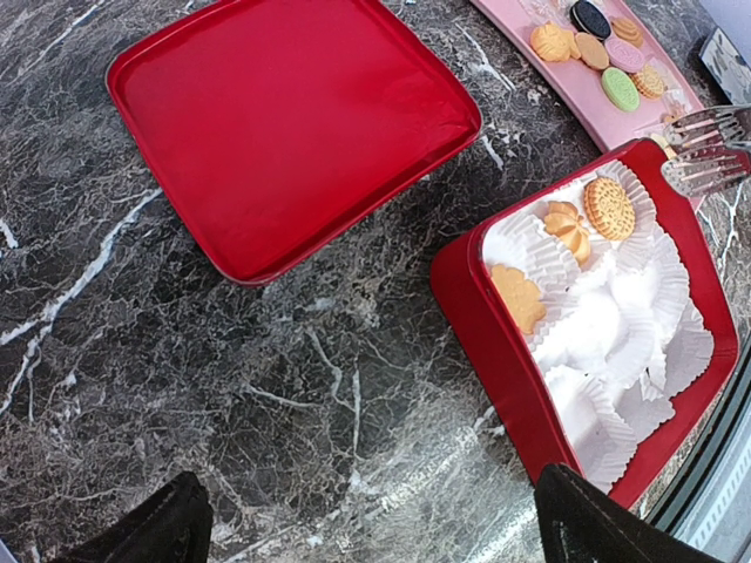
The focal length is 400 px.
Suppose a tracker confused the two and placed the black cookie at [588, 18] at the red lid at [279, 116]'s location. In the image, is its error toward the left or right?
left

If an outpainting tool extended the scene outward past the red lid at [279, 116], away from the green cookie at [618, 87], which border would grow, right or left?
left

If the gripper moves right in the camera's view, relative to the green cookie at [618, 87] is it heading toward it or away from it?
toward it

